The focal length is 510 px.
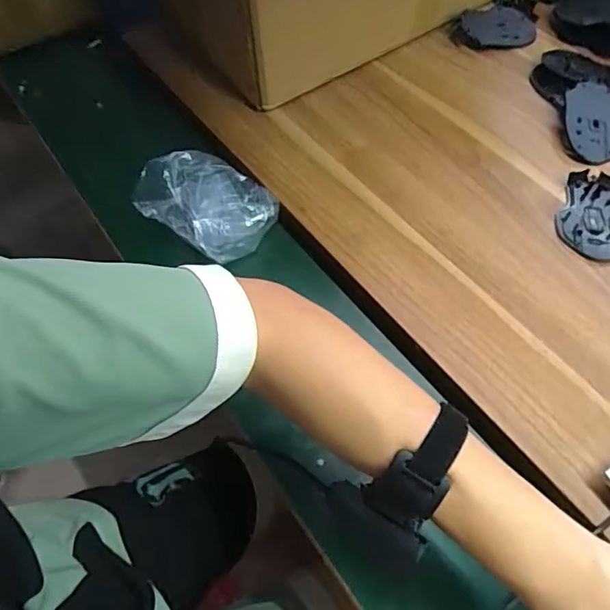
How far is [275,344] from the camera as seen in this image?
0.312m

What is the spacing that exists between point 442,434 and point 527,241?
1.035ft

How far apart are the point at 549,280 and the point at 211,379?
378 millimetres

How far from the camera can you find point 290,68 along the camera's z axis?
0.934 metres

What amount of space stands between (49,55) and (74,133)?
0.351 ft

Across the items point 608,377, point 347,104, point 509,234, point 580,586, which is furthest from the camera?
point 347,104

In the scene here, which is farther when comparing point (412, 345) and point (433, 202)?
point (433, 202)

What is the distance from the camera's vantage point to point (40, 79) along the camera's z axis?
28.56 inches

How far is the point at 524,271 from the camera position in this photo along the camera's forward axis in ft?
1.724

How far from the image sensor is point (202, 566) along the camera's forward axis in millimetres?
592

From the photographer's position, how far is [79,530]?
1.810 ft

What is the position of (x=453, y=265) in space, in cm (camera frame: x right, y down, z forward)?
(15.3, -4.1, 53.0)

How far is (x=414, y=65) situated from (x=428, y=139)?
0.511 feet

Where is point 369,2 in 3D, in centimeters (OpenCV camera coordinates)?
(8.9, -41.8, 70.8)

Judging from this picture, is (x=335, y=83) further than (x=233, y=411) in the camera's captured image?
Yes

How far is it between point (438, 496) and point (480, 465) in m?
0.031

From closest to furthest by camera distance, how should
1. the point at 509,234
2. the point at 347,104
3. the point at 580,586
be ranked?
the point at 580,586
the point at 509,234
the point at 347,104

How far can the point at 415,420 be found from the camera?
304 millimetres

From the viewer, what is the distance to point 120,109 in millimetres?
724

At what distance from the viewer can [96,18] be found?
0.721 m

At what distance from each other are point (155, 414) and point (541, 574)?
0.795 ft

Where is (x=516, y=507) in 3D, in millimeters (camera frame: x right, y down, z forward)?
(119, 114, 288)
